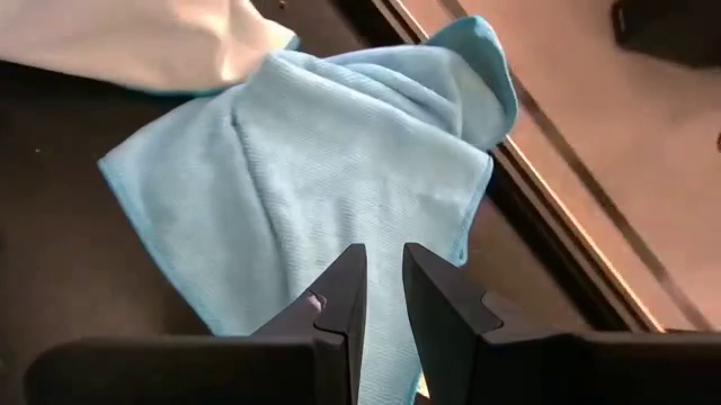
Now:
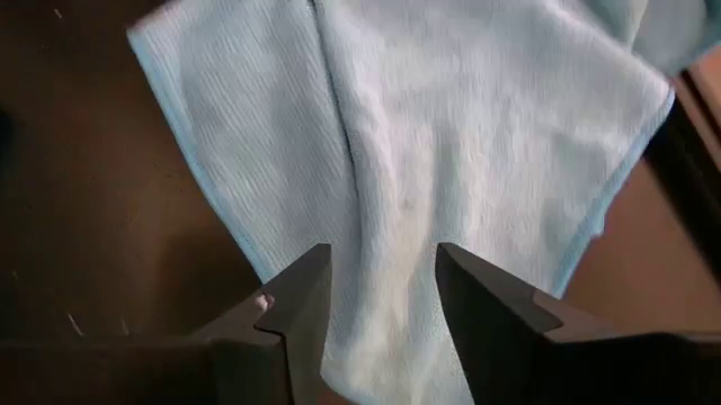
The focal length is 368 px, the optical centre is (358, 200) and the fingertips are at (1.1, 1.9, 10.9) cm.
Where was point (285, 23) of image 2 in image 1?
[218, 142]
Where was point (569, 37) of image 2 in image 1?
[417, 133]
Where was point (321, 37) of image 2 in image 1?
[245, 151]
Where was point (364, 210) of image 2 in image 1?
[288, 270]
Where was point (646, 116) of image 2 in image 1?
[477, 179]
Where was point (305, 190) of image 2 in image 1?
[243, 261]
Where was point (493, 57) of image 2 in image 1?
[370, 151]
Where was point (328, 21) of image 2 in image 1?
[249, 139]
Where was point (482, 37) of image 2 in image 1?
[360, 138]
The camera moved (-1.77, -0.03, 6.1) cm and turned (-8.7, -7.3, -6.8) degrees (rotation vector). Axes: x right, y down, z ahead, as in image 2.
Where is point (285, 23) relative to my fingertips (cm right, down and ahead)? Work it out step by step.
In image 1: (218, 142)
Lens distortion: small
Corrected for the turn = (218, 142) rotated by (8.7, 7.3, 6.8) degrees = (276, 73)
Disparity in y = 73 − 23 = 50 px
Pixels from centre = 73 − 200 = -127 px
Depth = (focal length × move down − pixels from centre × move ahead) ÷ disparity = (368 × (-0.03) − (-127) × 6.1) ÷ 50 = (-11.04 − (-774.7)) ÷ 50 = 763.66 ÷ 50 = 15.3 cm
Right of the camera = (x − centre x) × depth ÷ focal length = (285 − 358) × 15.3 ÷ 368 = -3.0 cm
Down from the camera = (y − centre y) × depth ÷ focal length = (23 − 200) × 15.3 ÷ 368 = -7.4 cm
From the fingertips = (right, down, depth) − fingertips = (-3.0, -7.4, 15.3) − (1.1, 1.9, 10.9) = (-4.1, -9.3, 4.4) cm
Between the fingers? no
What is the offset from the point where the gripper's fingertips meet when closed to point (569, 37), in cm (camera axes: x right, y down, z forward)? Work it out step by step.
In image 1: (417, 133)
Lens distortion: small
Corrected for the turn = (417, 133) rotated by (8.7, 7.3, 6.8) degrees = (481, 81)
Disparity in x = 481 − 569 = -88 px
Pixels from centre = 481 − 358 = 123 px
Depth = (focal length × move right − pixels from centre × move ahead) ÷ disparity = (368 × (-1.77) − 123 × 6.1) ÷ (-88) = (-651.36 − 750.3) ÷ (-88) = -1401.66 ÷ (-88) = 15.9 cm
Right of the camera = (x − centre x) × depth ÷ focal length = (569 − 358) × 15.9 ÷ 368 = 9.1 cm
Down from the camera = (y − centre y) × depth ÷ focal length = (37 − 200) × 15.9 ÷ 368 = -7.0 cm
From the fingertips = (right, down, depth) − fingertips = (9.1, -7.0, 15.9) − (1.1, 1.9, 10.9) = (8.0, -8.9, 5.0) cm
Between the fingers? no
